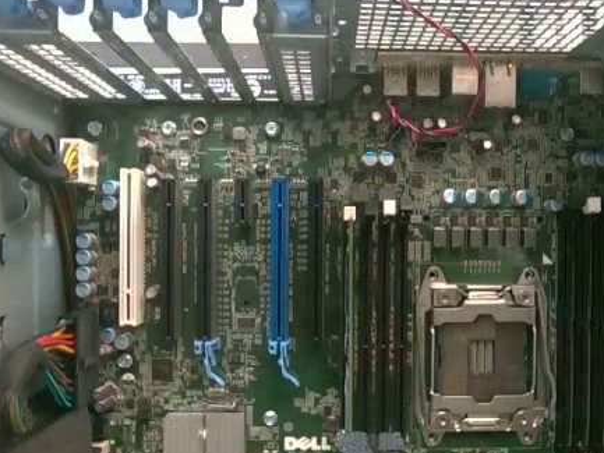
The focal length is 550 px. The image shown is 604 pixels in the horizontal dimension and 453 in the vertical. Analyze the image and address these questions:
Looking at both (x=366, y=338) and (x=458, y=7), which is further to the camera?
(x=366, y=338)

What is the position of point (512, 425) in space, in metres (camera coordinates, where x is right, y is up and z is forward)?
(0.122, -0.116, 0.305)

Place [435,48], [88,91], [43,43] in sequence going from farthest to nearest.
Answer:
[88,91], [435,48], [43,43]

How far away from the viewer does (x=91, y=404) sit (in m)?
0.312

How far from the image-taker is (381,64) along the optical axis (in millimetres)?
302

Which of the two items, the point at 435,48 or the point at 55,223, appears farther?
the point at 55,223

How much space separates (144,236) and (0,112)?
0.311 feet

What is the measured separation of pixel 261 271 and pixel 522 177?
162 millimetres

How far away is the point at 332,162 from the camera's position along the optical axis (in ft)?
1.051

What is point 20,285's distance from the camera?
0.283 m

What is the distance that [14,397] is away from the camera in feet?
0.830

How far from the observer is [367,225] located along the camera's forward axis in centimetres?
30.7

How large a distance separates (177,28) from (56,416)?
0.193 m

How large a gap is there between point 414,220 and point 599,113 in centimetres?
12.8

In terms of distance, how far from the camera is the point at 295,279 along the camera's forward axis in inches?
12.55

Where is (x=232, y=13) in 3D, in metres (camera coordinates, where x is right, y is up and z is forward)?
(-0.026, 0.081, 0.214)

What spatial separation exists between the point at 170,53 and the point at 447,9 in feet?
0.391

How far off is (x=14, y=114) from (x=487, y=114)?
0.251 m

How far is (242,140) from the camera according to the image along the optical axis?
12.70 inches

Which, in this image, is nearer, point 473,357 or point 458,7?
point 458,7

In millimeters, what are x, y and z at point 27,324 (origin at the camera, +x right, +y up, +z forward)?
(-139, -50, 287)

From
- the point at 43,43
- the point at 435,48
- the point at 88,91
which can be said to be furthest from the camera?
the point at 88,91

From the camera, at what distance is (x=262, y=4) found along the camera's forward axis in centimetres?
21.1
